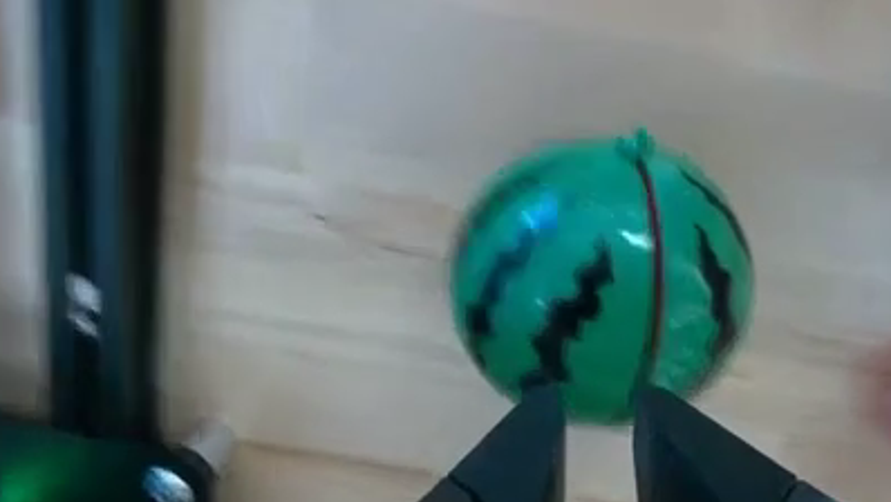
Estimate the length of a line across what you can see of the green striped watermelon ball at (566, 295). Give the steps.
Physical span ≈ 5.9 cm
Endpoints: (461, 342), (735, 220)
Span in pixels = √((735 - 461)² + (342 - 220)²) = 300 px
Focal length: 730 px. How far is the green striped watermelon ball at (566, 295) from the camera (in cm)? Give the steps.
Depth = focal length · physical span / span in pixels = 730 · 5.9 / 300 = 14.4 cm
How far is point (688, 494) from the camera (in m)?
0.079
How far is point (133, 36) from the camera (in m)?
0.163
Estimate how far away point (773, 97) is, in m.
0.173
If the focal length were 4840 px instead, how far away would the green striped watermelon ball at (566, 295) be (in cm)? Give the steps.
Depth = focal length · physical span / span in pixels = 4840 · 5.9 / 300 = 95.2 cm
